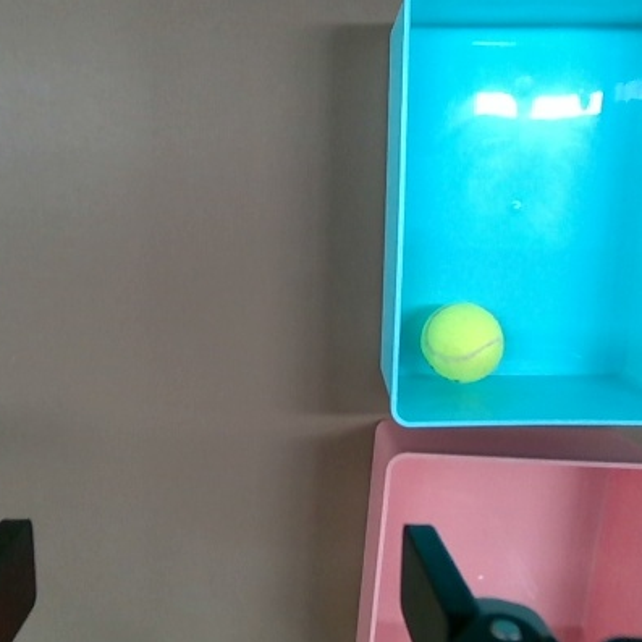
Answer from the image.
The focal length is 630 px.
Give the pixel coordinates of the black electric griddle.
No black electric griddle in view, so I can't say.
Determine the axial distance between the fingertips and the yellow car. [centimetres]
I can't see the yellow car here.
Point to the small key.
I can't find the small key in this picture.
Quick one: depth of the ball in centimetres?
Estimated at 48.1 centimeters.
